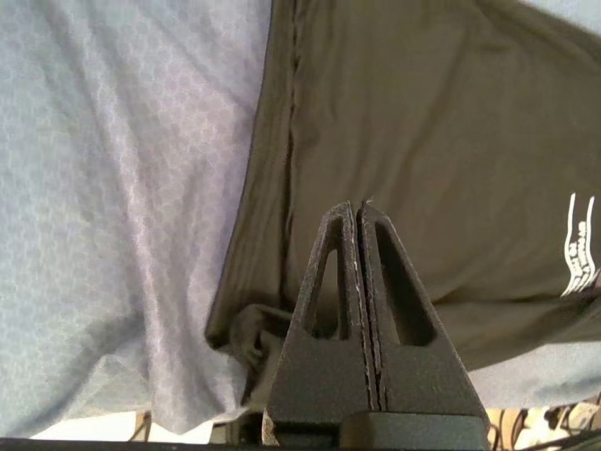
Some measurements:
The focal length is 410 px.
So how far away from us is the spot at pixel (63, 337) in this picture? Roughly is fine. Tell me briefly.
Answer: Roughly 0.22 m from the viewpoint.
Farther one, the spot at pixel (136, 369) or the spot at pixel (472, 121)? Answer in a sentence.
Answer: The spot at pixel (472, 121) sits farther back.
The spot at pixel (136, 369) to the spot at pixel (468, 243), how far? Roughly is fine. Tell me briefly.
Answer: Looks like 0.25 m.
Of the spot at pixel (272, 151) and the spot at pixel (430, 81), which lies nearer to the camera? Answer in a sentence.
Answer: I'd say the spot at pixel (272, 151).
